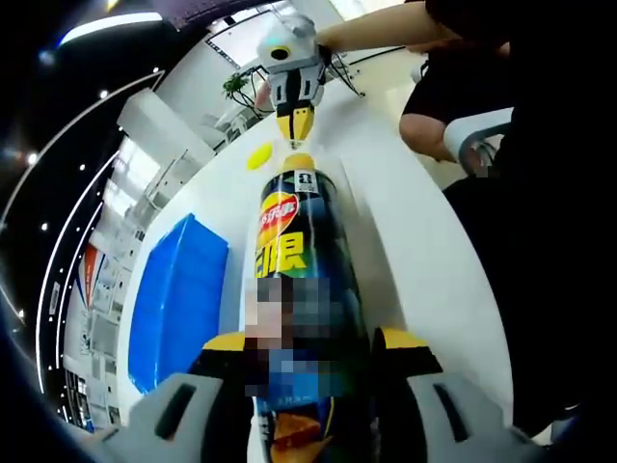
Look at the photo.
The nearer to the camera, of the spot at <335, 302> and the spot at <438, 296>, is the spot at <335, 302>.
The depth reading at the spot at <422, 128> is 54.0 cm.
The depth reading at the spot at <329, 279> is 10.0 cm.
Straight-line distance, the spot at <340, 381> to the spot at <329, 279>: 5.1 cm.
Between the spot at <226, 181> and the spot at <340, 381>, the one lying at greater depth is the spot at <226, 181>.
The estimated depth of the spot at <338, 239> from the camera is 12.3 cm.
